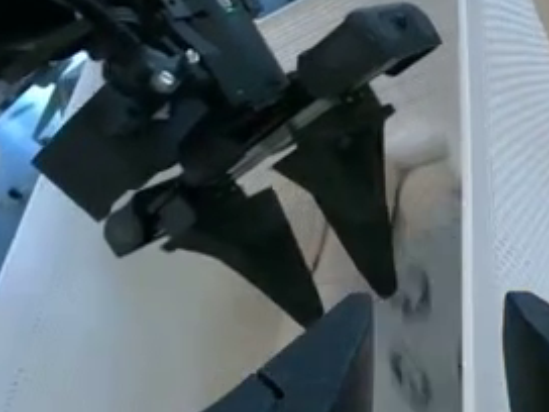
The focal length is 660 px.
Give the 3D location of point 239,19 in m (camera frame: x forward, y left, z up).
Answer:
(0.272, 0.013, 0.076)

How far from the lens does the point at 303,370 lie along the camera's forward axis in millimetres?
79

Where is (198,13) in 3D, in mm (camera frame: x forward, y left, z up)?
(266, 29, 76)

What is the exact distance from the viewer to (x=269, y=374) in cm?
7.8

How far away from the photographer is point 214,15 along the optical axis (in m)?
0.268

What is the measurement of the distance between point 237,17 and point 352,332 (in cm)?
20.6

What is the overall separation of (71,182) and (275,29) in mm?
251

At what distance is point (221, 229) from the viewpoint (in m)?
0.306

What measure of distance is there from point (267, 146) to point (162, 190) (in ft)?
0.210

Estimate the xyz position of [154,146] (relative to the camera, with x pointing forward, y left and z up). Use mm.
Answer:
(251, 43, 22)

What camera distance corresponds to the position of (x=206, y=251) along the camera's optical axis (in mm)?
309

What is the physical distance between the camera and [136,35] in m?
0.257

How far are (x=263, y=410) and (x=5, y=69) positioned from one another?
22.3 centimetres

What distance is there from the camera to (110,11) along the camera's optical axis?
0.257 m

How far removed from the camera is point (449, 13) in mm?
394

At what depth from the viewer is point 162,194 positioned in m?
0.315

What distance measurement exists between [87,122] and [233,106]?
5.3 centimetres
